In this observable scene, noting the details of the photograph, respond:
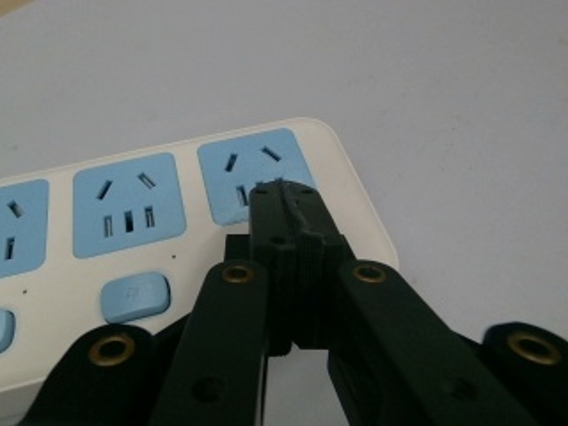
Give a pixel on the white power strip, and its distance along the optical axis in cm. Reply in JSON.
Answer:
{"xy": [118, 258], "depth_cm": 10.8}

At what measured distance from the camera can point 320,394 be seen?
0.12 meters

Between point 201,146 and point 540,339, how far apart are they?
0.352ft

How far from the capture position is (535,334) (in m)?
0.07

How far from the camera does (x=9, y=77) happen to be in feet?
0.64

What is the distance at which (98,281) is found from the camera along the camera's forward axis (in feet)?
0.34

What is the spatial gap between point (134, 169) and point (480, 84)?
0.17 meters

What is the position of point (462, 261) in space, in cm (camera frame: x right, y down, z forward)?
(6.5, 1.8, 14.6)

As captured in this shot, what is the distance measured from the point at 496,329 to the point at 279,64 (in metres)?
0.18

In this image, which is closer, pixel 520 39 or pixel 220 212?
pixel 220 212

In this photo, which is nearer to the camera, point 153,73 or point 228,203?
point 228,203

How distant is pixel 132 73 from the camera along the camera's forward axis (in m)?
0.20

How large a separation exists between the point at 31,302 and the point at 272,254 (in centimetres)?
7.2

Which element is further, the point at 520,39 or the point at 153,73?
the point at 520,39

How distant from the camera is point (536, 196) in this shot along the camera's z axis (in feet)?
0.54

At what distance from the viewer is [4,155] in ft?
0.54

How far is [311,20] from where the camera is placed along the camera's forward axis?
230 mm

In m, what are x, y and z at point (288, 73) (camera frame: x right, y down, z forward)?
(0.002, -0.073, 0.203)
